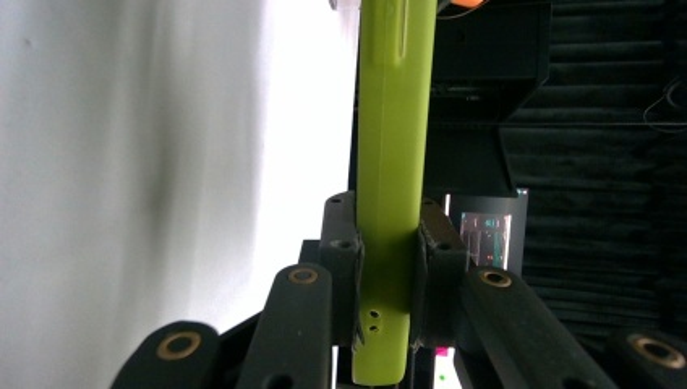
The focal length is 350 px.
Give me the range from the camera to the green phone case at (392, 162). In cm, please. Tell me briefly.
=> Close to 7.8 centimeters.
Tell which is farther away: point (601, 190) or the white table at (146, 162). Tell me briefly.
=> Point (601, 190) is the more distant one.
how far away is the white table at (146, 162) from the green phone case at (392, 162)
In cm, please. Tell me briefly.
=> Close to 9.3 centimeters.
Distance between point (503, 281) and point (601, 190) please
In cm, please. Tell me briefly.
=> About 289.2 centimeters apart.
